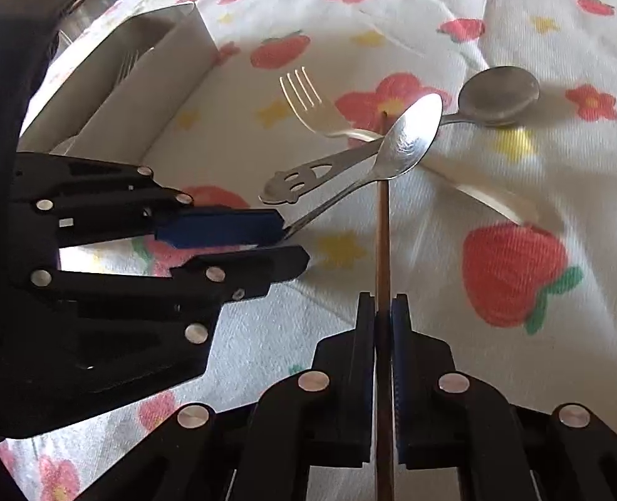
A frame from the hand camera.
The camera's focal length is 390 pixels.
- What depth does the camera see pixel (493, 376) at in centimetres? Tell me briefly.
- In camera coordinates, pixel (493, 376) has a depth of 12.9 centimeters.
- Not the pixel distance, the real one: how far is pixel (549, 363) from pixel (352, 479) in centimetres? Tell me briefly.
- Pixel (352, 479) lies at a distance from pixel (549, 363) of about 8.8 centimeters.
- closer one? pixel (436, 451) / pixel (549, 363)
Tell me briefly.
- Looking at pixel (436, 451) and pixel (549, 363), the camera sits closer to pixel (436, 451).
- I'd like to know how much farther pixel (116, 71) is than pixel (352, 479) from where the camera is. In centimetres, please. Tell me briefly.
- Taking pixel (352, 479) as the reference, pixel (116, 71) is farther away by 19.2 centimeters.
- Is pixel (136, 355) or is pixel (223, 116) the farther one from the camera? Tell me briefly.
- Between pixel (223, 116) and pixel (136, 355), the one that lies farther from the camera is pixel (223, 116).
